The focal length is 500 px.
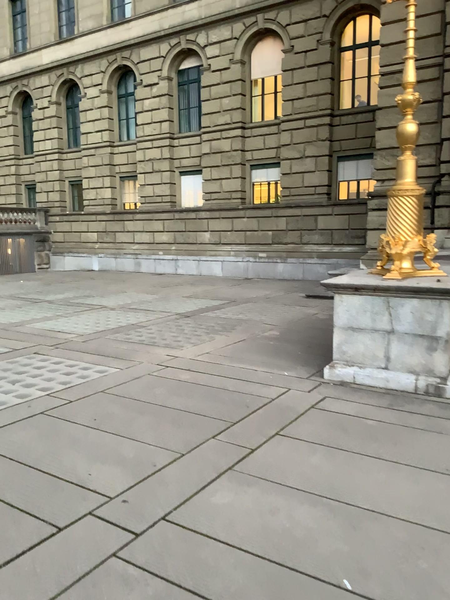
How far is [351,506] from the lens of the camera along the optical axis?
304 cm

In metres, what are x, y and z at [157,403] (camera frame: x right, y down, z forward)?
(-0.65, 1.07, 4.86)

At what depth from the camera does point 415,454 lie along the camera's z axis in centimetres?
372

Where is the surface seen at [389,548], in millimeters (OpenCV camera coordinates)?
(874, 1350, 2635)

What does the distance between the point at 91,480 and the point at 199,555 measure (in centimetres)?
111

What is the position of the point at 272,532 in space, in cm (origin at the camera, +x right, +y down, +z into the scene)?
(27, 133, 278)

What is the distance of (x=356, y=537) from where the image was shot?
2.74 metres

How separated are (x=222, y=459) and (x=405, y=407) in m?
1.99

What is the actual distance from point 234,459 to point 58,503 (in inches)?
49.5

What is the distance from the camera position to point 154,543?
106 inches

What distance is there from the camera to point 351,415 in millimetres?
4516

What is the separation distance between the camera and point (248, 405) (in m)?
4.78

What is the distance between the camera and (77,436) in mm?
4094

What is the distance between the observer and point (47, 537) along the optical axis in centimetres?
273

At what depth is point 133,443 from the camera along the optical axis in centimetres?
396
